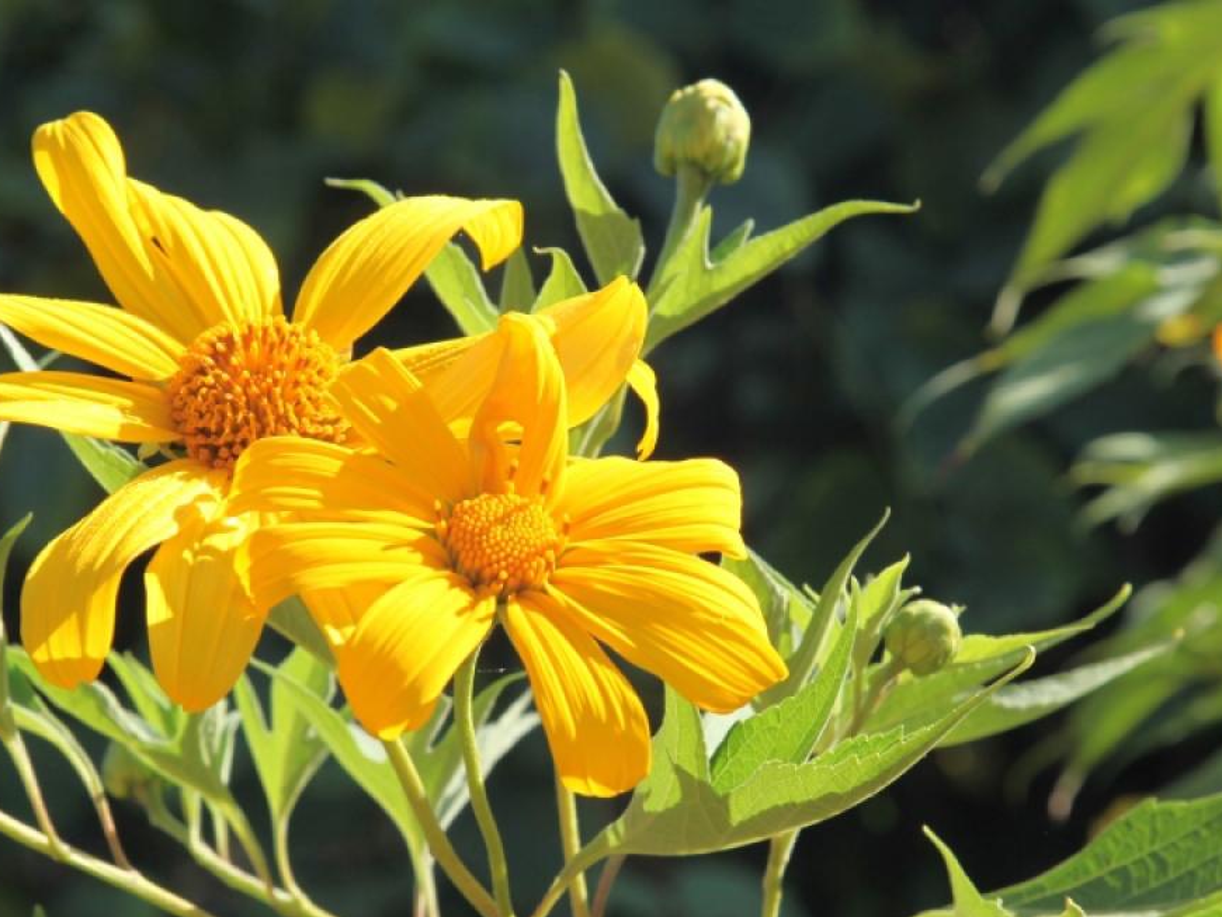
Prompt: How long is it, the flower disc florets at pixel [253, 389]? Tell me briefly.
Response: Somewhere around 26 millimetres.

